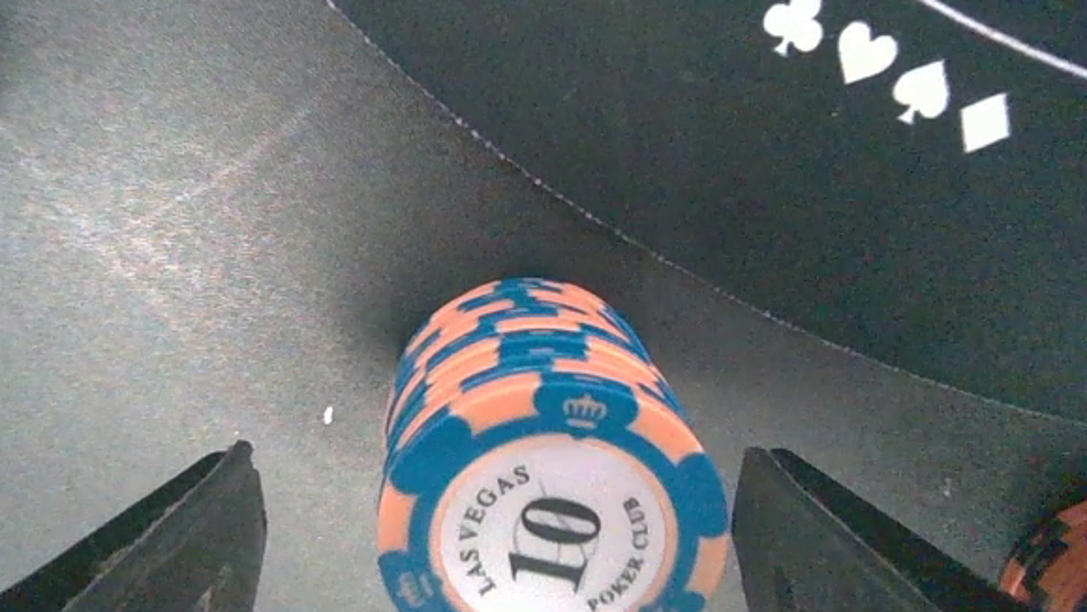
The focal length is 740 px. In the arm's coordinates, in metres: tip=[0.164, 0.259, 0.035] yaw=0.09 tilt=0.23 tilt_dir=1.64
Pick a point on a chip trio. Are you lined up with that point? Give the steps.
Chip trio: at (554, 511)
Going straight down, the gripper lands at: (500, 488)
Gap right in the image: about 0.006 m
Gap up in the image: about 0.006 m (measured in the arm's xy plane; from this camera angle, the point appears below the landing spot)
Image right, in the arm's axes = (cos(yaw), sin(yaw)) = (cos(0.09), sin(0.09)) = (0.996, 0.090)
Image up, in the arm's axes = (-sin(yaw), cos(yaw)) = (-0.090, 0.996)
Move = gap right * image right + gap up * image up = 0.006 * (0.996, 0.090) + 0.006 * (-0.090, 0.996) = (0.005, 0.007) m
Target = tip + move = (0.164, 0.259) + (0.005, 0.007) = (0.169, 0.266) m
Distance to move = sqrt(0.005^2 + 0.007^2) = 0.009 m
Lined up (within 0.02 m)? 0.009 < 0.02, so yes
